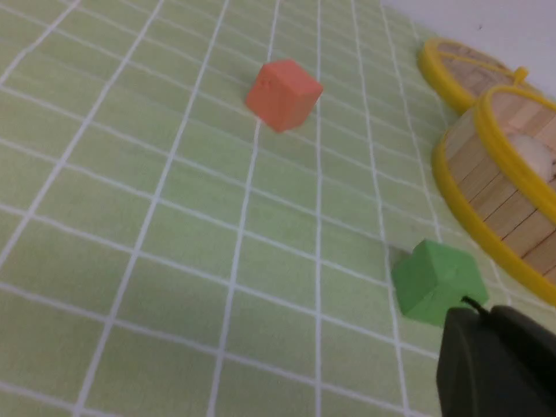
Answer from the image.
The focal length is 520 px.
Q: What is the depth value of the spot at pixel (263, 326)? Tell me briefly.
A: The camera is 0.243 m from the spot at pixel (263, 326).
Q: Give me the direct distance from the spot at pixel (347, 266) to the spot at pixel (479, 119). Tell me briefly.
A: About 0.188 m apart.
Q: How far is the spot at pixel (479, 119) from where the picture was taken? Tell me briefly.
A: Depth: 0.408 m.
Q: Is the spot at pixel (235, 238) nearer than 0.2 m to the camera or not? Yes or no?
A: No
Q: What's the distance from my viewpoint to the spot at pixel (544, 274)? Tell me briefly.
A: About 0.368 m from the camera.
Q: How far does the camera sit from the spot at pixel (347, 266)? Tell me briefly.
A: The spot at pixel (347, 266) sits about 0.302 m away.
